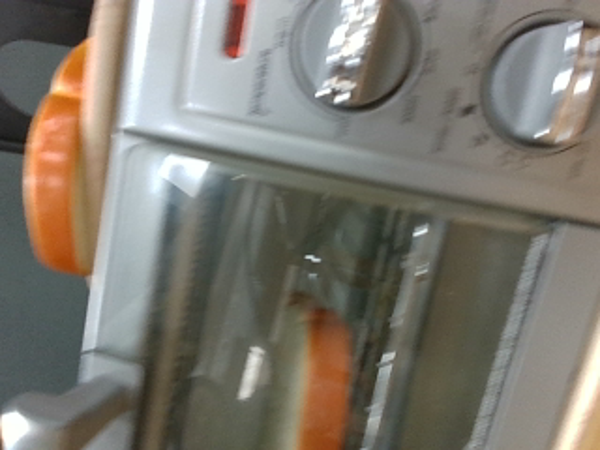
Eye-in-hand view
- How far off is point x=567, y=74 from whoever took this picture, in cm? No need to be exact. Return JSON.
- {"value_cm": 16}
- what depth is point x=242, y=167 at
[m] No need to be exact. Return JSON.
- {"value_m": 0.20}
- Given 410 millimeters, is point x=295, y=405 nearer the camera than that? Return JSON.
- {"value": true}
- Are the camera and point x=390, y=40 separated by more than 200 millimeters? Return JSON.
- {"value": false}
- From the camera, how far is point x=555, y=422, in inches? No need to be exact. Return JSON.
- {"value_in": 8}
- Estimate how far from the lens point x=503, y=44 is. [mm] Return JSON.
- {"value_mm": 176}
